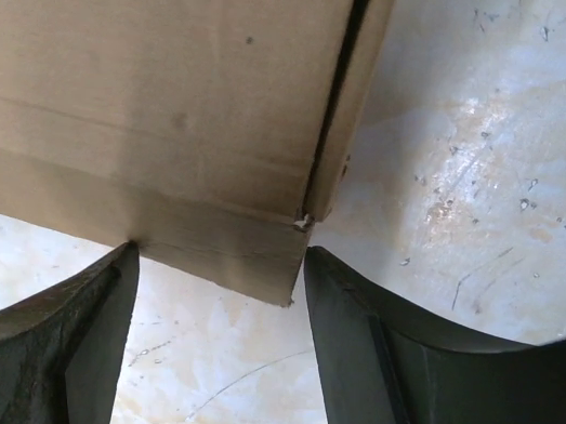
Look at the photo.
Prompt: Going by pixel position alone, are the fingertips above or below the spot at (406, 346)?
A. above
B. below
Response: A.

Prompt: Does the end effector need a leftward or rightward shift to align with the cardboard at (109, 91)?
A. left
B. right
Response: A.

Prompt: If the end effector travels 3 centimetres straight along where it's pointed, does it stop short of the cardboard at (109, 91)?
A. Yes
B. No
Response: B.

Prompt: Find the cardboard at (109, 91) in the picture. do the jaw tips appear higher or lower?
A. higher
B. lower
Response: B.

